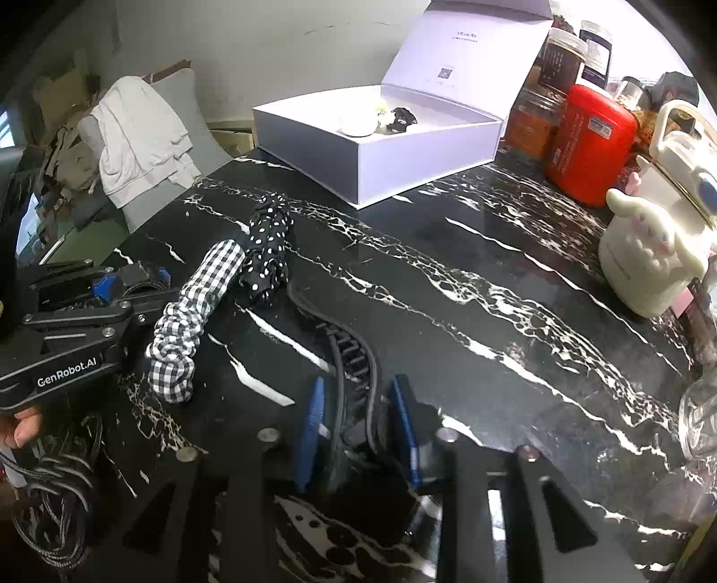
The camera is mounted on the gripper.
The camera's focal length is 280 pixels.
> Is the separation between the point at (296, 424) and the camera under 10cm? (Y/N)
Y
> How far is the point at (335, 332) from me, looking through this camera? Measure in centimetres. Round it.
Maybe 13cm.
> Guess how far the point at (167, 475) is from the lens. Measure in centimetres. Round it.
I'd estimate 5cm.
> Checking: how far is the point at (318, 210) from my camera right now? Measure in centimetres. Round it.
Roughly 22cm.
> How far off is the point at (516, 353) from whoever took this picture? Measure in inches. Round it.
The point at (516, 353) sits about 6in away.
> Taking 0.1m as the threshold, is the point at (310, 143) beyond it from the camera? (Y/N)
Y
